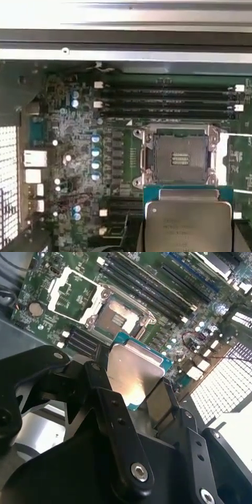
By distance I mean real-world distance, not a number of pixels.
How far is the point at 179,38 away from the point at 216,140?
16.9cm

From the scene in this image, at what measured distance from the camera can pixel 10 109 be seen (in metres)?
0.282

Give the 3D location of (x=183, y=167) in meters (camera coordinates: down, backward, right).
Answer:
(0.046, -0.344, 0.063)

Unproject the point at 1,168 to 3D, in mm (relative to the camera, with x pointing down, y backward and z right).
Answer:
(38, -296, -110)

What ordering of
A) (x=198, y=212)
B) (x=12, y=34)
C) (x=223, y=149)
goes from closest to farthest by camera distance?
(x=198, y=212)
(x=12, y=34)
(x=223, y=149)

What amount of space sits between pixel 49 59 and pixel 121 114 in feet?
0.500

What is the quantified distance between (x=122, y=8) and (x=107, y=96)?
15.5cm

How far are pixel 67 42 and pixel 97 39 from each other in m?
0.018

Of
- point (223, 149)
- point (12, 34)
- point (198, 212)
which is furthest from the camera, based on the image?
point (223, 149)

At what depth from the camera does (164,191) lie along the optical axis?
164 mm

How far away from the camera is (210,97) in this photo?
0.337 metres

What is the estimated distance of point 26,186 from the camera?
1.125ft

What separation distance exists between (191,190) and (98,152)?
0.195 m

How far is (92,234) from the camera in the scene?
361 mm

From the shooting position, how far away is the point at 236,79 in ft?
1.097

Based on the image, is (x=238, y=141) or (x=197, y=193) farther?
(x=238, y=141)

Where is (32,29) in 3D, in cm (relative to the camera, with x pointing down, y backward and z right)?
(-5.9, -20.3, -5.7)

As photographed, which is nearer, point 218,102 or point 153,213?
point 153,213

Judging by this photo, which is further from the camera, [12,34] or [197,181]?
[197,181]

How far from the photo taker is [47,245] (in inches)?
14.02

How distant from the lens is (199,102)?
0.339 metres

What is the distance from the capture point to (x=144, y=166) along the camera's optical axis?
0.347 meters

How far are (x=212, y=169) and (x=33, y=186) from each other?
0.193 metres
